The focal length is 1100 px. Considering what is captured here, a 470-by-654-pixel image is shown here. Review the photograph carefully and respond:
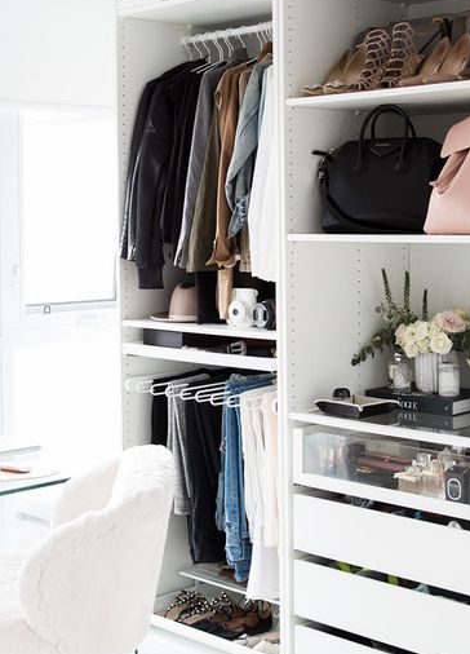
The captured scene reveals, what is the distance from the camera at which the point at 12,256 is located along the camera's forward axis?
4328mm

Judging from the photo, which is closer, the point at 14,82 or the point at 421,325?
the point at 421,325

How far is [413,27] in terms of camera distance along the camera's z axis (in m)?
3.21

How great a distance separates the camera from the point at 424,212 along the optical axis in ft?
9.68

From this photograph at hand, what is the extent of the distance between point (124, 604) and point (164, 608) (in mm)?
1268

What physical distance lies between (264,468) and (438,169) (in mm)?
1030

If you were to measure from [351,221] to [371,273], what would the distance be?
1.17 ft

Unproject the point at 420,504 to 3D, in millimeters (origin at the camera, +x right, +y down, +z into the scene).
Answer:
(482, 460, 2882)

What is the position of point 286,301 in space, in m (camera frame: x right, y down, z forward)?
(0.14, -0.07, 3.12)

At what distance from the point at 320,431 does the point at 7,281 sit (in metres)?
1.70

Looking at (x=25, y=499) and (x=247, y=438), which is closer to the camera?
(x=247, y=438)

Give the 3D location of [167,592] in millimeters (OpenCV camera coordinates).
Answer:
(-233, 909, 3815)

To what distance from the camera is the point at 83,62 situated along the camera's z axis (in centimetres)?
429

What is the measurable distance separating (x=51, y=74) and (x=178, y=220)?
1085 millimetres

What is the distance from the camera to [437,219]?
2.83m

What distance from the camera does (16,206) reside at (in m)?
4.34

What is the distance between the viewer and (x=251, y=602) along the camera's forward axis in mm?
3734

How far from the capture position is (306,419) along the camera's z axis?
3141 mm

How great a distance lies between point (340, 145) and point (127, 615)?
148 centimetres

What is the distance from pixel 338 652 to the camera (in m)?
3.08

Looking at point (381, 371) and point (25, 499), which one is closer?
point (381, 371)
